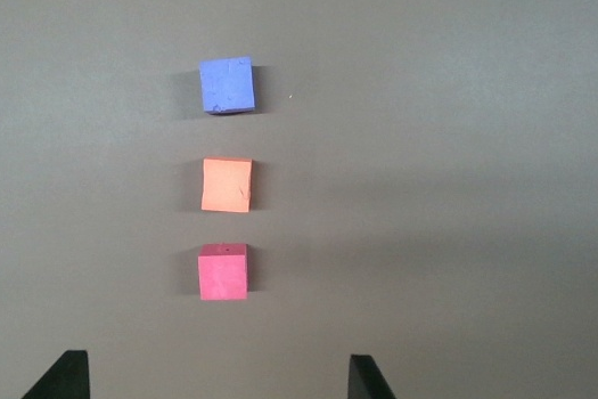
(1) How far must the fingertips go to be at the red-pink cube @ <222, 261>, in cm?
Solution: 39.8cm.
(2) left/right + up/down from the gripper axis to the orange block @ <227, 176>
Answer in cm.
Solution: Left 1.5cm / up 7.3cm.
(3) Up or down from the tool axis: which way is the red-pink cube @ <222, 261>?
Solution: Down.
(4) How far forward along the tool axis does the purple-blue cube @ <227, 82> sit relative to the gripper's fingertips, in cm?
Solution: 37.7cm.
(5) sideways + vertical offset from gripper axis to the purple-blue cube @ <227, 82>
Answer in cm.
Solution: Left 1.4cm / up 18.4cm.
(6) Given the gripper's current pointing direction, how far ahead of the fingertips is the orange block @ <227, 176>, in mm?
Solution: 394mm.
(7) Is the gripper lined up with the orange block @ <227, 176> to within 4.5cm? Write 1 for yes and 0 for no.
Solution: 0
